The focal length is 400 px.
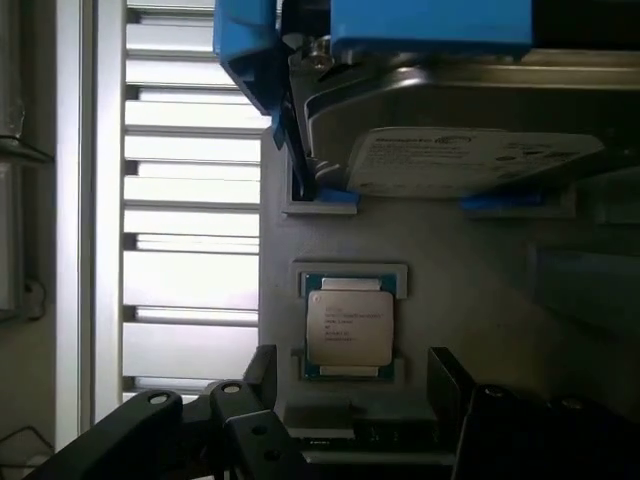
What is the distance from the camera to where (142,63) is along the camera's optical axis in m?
0.21

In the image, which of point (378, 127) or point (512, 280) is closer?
point (378, 127)

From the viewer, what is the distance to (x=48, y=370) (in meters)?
1.04

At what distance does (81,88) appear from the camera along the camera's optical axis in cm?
20.9

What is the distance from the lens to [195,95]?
21.0 centimetres

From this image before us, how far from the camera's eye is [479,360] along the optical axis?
20.5 centimetres

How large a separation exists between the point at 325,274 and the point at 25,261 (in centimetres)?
112.9

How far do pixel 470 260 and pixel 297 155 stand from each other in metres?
0.13

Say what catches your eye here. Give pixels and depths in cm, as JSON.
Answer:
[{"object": "hard drive", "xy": [450, 150], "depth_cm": 10.1}, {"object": "cpu", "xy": [349, 326], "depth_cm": 19.3}]

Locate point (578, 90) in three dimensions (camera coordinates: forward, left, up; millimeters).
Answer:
(61, -40, 24)

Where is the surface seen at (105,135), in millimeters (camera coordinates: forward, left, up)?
(212, 116, 59)

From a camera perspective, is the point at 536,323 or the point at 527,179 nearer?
the point at 527,179

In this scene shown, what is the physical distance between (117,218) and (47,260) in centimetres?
101.3

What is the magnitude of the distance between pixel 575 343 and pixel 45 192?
3.893 feet

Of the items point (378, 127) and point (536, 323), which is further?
point (536, 323)

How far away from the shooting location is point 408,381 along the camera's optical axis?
20.7cm

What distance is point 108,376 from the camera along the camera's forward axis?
21.6 centimetres

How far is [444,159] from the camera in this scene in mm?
112
